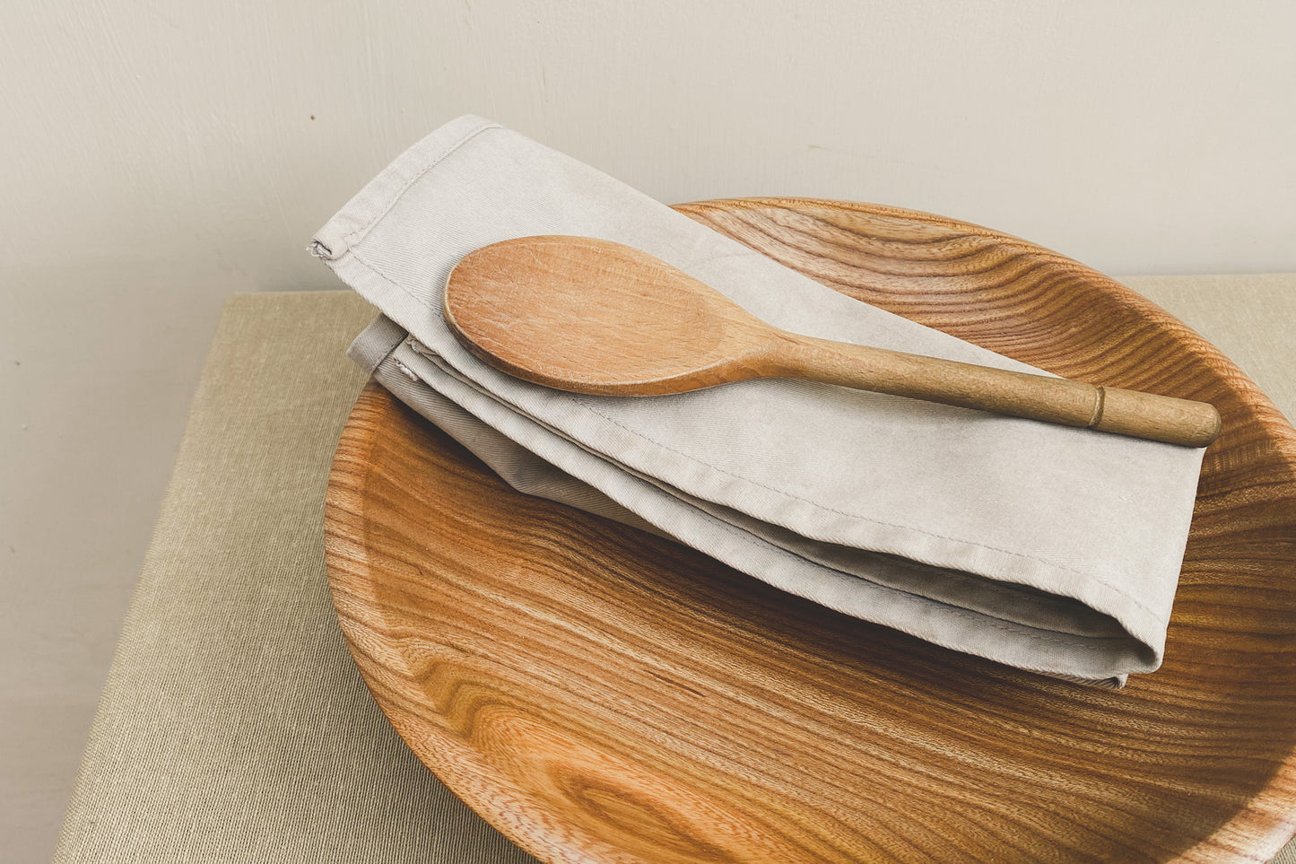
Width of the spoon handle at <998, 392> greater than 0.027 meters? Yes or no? no
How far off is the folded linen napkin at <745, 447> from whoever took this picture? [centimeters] 37.3 centimeters
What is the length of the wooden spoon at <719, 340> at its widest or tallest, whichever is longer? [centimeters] 25.0 centimeters
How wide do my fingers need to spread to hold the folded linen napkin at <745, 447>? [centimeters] 8.9 centimeters
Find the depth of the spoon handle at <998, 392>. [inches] 14.4 inches
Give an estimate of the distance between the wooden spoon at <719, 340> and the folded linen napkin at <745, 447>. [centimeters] 3.6 centimeters
